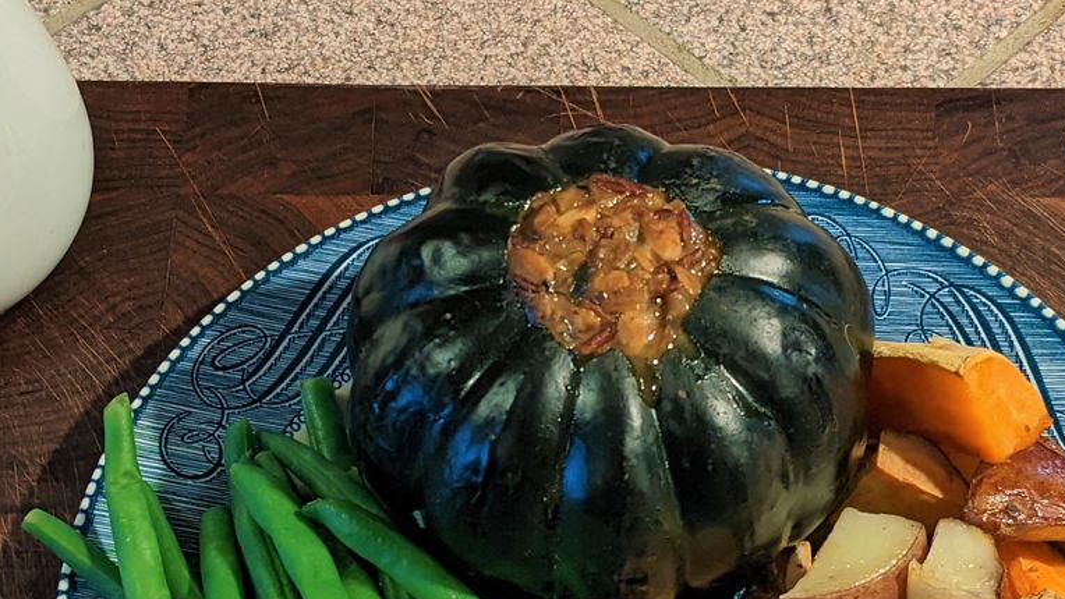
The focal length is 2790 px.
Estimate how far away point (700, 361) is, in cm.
61.5
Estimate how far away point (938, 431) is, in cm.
67.2
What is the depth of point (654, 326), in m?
0.614
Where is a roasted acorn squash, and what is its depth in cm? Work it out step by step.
Position in the image: (611, 367)
Edges: (354, 350), (862, 383)
Size in the image = √((862 - 354)² + (383 - 350)²) = 509 px
Physical size ≈ 11.4 cm
Depth = focal length · physical size / size in the image = 2790 · 11.4 / 509 = 62.5 cm
